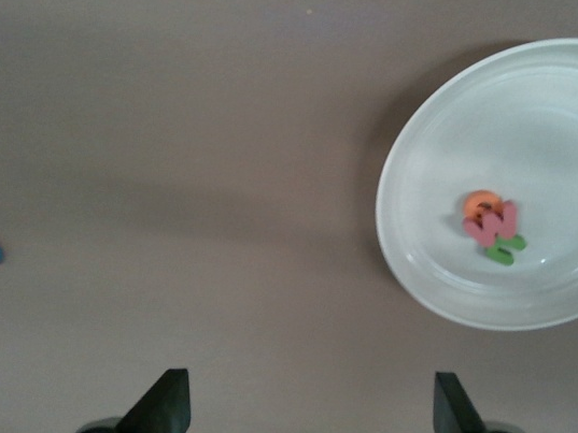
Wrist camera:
In the direction the gripper is pointing, how far off is the beige plate at [555, 99], in millimeters? Leave out the unit.
100

How far left/right must the TCP travel to sit in line with the beige plate at [555, 99], in millimeters? Leave out the unit. Count right as positive.
140

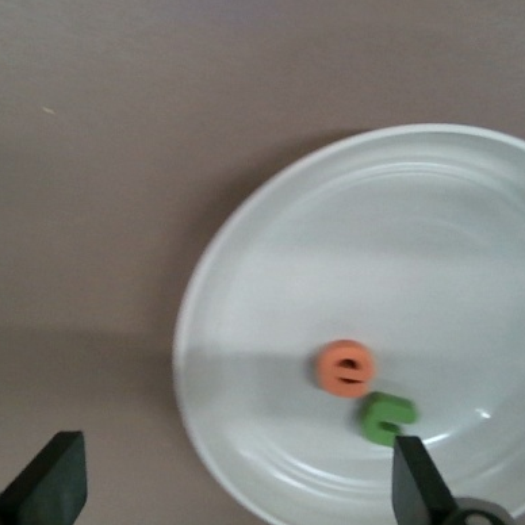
In the direction the gripper is pointing, how far off is the beige plate at [451, 242], in millimeters? Leave out the unit.
69

How far left/right must the TCP travel to sit in line with the beige plate at [451, 242], in millimeters? Leave out the unit. Positive means right.
87

